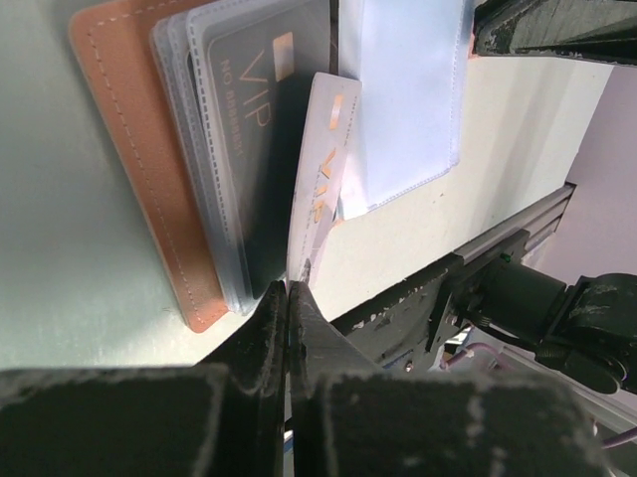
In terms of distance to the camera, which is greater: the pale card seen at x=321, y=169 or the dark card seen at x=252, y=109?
The pale card.
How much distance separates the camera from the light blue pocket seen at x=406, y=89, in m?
0.168 m.
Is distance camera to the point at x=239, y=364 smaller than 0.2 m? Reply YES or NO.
YES.
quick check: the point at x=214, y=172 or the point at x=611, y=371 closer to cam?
The point at x=214, y=172.
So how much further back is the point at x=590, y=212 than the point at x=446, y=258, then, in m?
0.289 m.
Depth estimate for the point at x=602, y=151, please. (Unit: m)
0.600 m.
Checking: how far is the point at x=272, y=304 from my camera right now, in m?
0.117 m.
